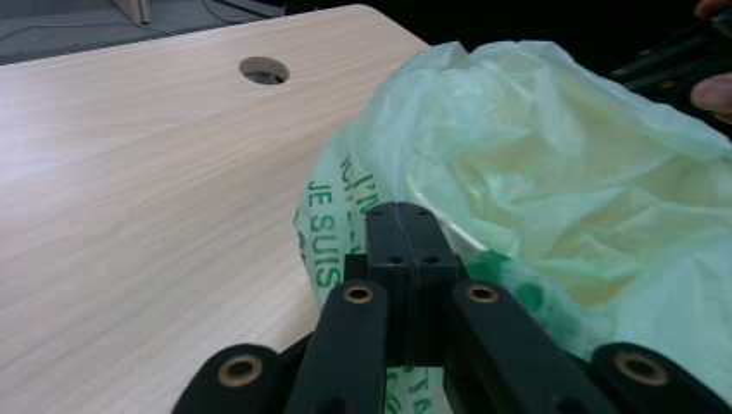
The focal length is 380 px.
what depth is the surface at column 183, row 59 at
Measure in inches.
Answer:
14.0 inches
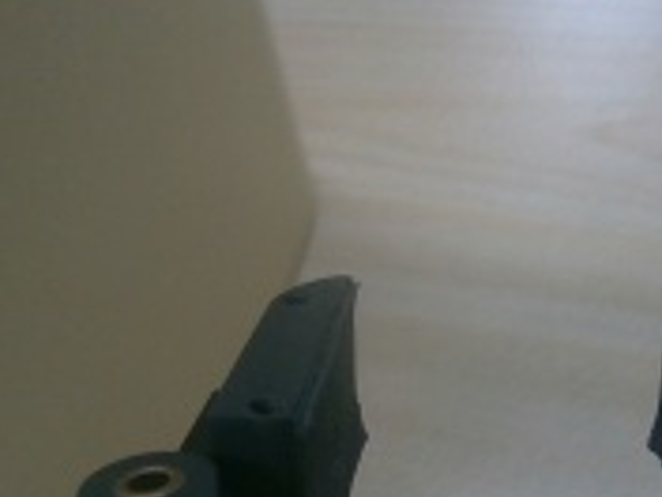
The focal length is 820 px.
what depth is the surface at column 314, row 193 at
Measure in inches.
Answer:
7.9 inches
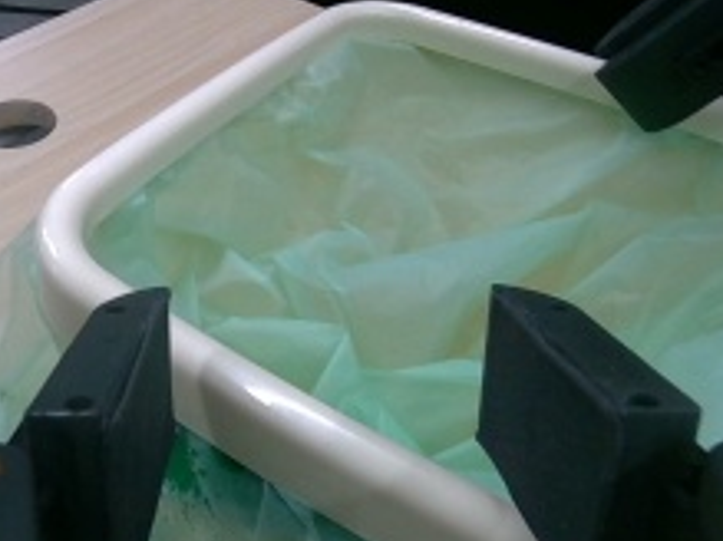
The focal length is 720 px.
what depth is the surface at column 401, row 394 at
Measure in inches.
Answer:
7.3 inches
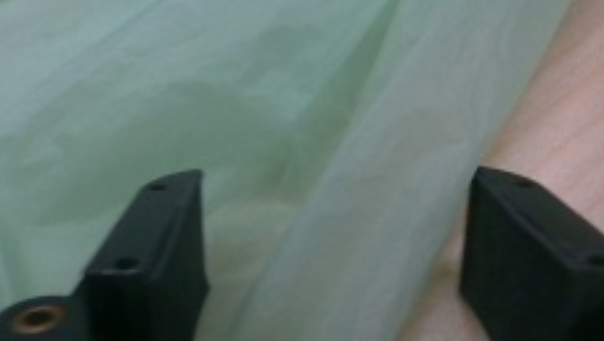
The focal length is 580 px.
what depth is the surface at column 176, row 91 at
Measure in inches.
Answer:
4.3 inches
